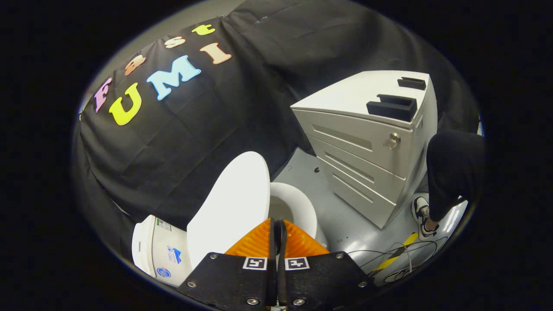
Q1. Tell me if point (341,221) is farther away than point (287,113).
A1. nope

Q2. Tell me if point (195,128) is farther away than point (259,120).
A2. nope

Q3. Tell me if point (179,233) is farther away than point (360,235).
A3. nope

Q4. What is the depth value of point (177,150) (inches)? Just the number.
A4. 29.4

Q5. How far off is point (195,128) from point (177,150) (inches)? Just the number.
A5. 8.6

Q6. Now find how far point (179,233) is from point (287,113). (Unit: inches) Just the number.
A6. 48.1

